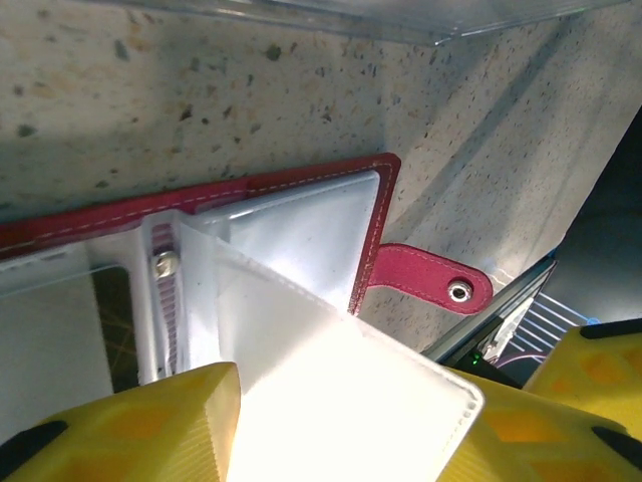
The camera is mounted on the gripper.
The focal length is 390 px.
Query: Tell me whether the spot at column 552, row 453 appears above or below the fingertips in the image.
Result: below
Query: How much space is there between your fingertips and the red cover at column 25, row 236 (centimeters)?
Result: 6.8 cm
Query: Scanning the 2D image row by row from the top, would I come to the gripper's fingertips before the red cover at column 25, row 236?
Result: no
